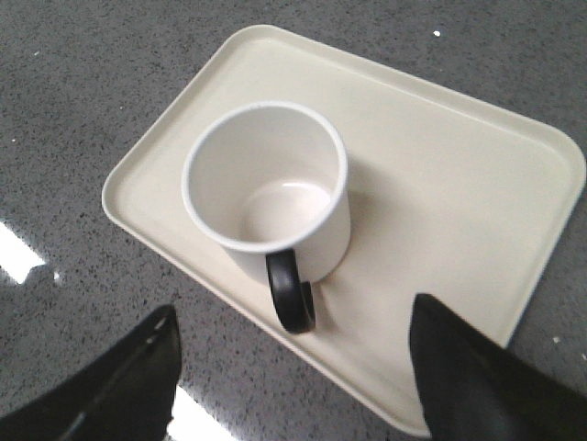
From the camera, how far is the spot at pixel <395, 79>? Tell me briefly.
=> Looks like 36 cm.
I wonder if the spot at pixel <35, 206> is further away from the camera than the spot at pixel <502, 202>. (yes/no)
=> yes
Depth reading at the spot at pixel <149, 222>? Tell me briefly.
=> The depth is 35 cm.
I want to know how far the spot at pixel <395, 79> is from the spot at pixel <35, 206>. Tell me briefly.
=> About 32 cm.
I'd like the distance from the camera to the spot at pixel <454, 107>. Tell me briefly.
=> 35 cm, roughly.
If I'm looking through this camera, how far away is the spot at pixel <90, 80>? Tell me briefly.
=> Approximately 44 cm.
